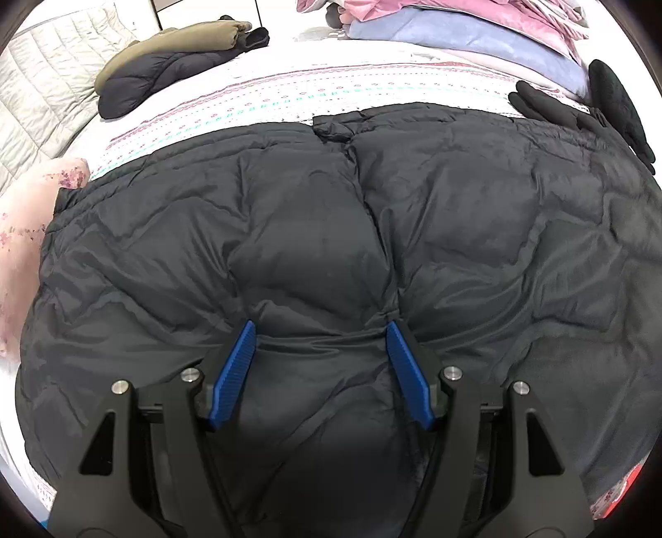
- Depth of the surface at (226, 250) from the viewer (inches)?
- 4.7 inches
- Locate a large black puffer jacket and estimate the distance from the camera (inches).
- (331, 248), 4.5 inches
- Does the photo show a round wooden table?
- no
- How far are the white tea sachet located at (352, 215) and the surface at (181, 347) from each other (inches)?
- can't see any white tea sachet
